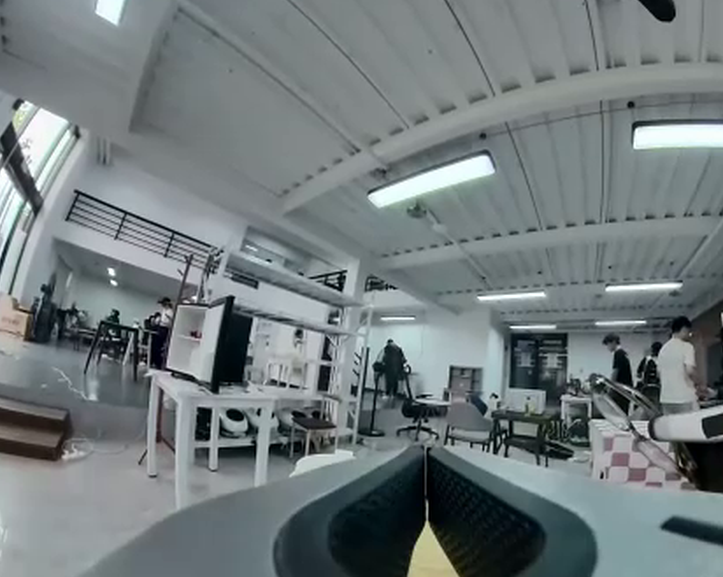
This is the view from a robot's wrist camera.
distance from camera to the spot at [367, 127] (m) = 2.12
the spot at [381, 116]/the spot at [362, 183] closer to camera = spot at [381, 116]
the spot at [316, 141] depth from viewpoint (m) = 2.39
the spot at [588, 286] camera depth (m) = 3.54
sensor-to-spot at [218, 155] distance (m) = 2.72
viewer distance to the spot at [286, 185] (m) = 3.12
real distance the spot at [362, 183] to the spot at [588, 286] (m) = 4.08
